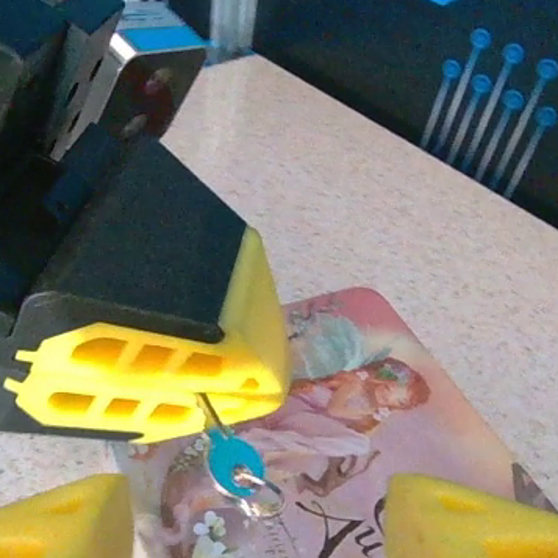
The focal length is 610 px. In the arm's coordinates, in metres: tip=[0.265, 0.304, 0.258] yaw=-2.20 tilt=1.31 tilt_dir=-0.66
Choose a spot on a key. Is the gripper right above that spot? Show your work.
Key: pixel (211, 424)
Going straight down, the gripper lands: below the image
Error right in the image ≈ -0.007 m
Error up in the image ≈ 0.036 m
Image right, in the arm's axes = (cos(yaw), sin(yaw)) = (cos(-2.20), sin(-2.20)) = (-0.589, -0.808)
Image up, in the arm's axes = (-sin(yaw), cos(yaw)) = (0.808, -0.589)
Move = error right * image right + error up * image up = -0.007 * (-0.589, -0.808) + 0.036 * (0.808, -0.589) = (0.033, -0.016) m
New position = tip + move = (0.265, 0.304) + (0.033, -0.016) = (0.298, 0.288) m
Length of the move = sqrt(0.033^2 + (-0.016)^2) = 0.037 m
Lined up (within 0.02 m)? 0.037 >= 0.02, so no
